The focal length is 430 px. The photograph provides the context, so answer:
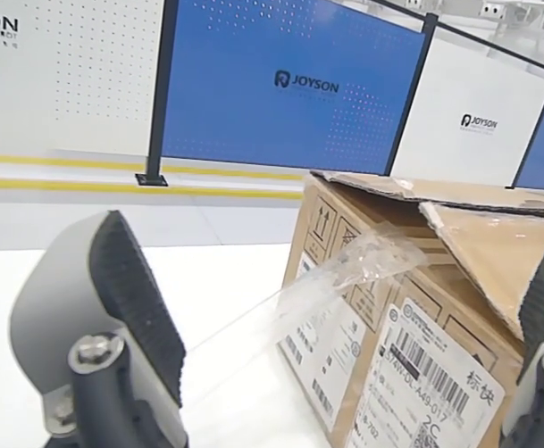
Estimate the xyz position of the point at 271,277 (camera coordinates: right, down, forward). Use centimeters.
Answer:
(0.0, 6.2, 49.4)

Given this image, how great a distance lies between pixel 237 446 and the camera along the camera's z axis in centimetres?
29.6

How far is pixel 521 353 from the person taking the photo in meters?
0.166

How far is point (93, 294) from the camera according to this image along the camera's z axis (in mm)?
88

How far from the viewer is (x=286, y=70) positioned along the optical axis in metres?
2.248

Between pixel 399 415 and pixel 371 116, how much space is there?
2504mm

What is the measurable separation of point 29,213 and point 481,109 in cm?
272.1

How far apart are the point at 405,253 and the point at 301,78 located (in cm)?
221.6

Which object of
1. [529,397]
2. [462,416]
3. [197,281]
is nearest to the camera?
[529,397]

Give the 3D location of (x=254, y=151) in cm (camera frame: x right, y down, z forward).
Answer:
(-9.4, -40.8, 242.9)

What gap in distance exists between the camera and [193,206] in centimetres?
214.0

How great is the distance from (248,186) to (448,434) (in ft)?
7.727

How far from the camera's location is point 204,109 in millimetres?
2222

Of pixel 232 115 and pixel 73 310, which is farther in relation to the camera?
pixel 232 115

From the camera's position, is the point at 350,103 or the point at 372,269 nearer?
the point at 372,269

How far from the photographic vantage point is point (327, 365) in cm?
30.7

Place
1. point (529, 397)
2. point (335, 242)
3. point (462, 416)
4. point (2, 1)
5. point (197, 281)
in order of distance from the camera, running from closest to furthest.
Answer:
1. point (529, 397)
2. point (462, 416)
3. point (335, 242)
4. point (197, 281)
5. point (2, 1)

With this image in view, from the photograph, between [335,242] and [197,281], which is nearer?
[335,242]

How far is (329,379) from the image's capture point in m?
0.304

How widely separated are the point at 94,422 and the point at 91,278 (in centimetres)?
2.7

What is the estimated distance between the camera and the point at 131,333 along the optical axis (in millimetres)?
90

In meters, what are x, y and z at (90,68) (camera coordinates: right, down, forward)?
(-0.780, -0.674, 1.940)

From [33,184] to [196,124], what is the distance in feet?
2.548
